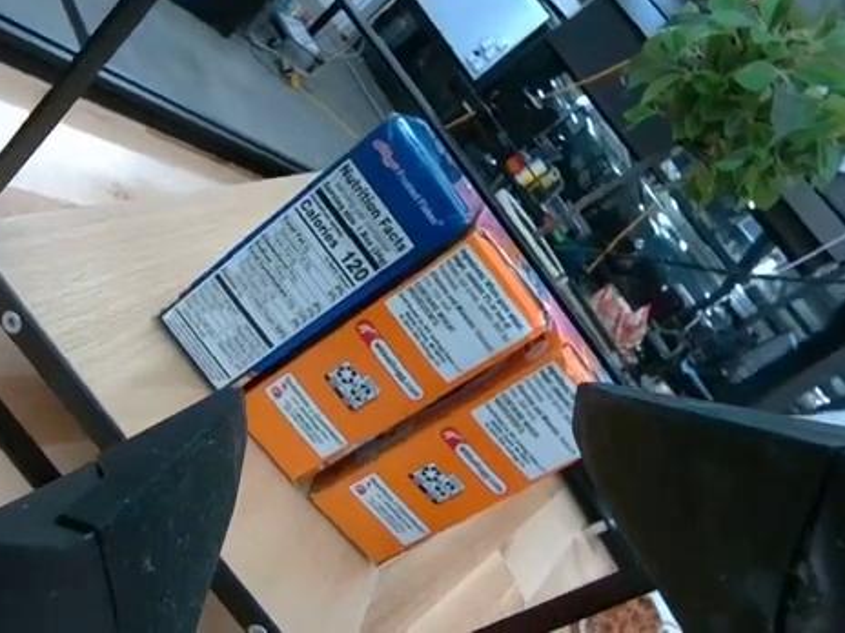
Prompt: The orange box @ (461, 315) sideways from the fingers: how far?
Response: right 2.3 cm

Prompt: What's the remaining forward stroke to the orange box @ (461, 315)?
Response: about 7.8 cm

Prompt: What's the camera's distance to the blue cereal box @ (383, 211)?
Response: about 18.1 cm

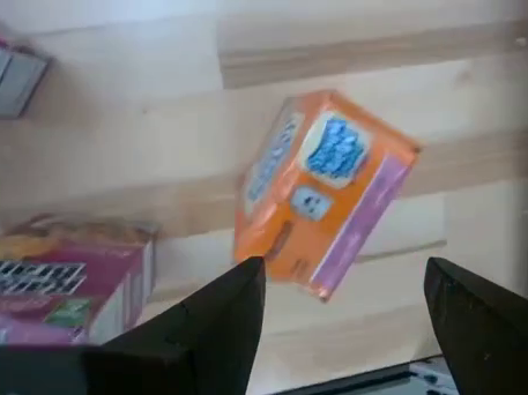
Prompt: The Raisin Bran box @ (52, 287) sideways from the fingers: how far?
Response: left 12.3 cm

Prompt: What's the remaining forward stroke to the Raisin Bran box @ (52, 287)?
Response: about 4.3 cm

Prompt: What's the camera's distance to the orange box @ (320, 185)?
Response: about 13.2 cm

